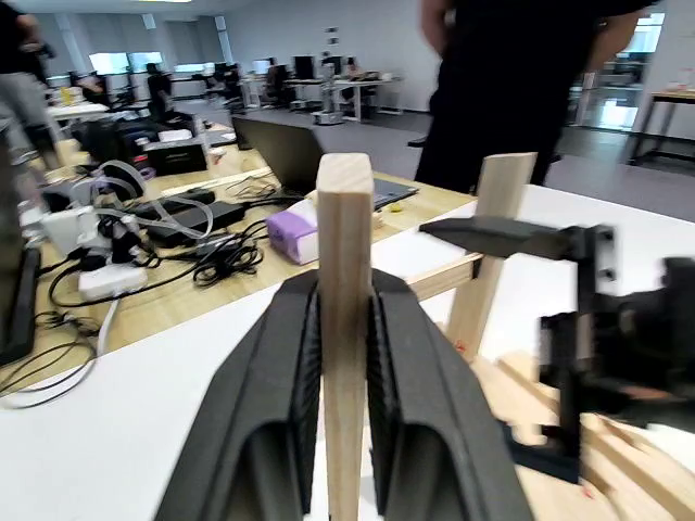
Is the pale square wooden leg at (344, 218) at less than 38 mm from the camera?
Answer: No.
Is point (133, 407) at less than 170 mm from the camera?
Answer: No.
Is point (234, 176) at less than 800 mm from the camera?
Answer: No.
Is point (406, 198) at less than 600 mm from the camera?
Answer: No.
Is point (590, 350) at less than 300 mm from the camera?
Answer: Yes.
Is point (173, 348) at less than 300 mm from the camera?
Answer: No.
